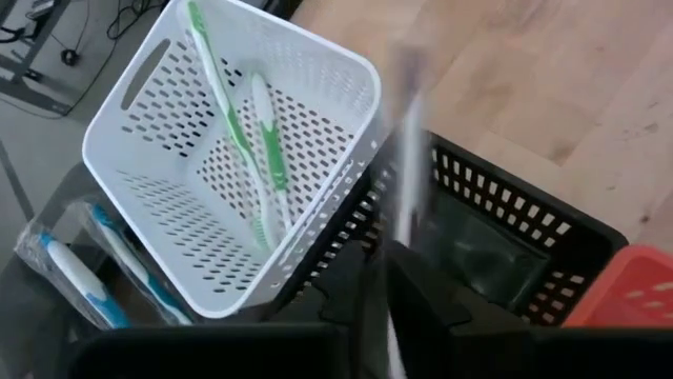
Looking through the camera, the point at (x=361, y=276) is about 3 inches away.
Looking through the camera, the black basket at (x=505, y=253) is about 8 inches away.
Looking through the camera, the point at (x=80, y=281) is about 9 inches away.
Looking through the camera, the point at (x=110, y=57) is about 82 inches away.
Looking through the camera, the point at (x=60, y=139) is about 83 inches away.
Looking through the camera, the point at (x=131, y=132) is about 10 inches away.
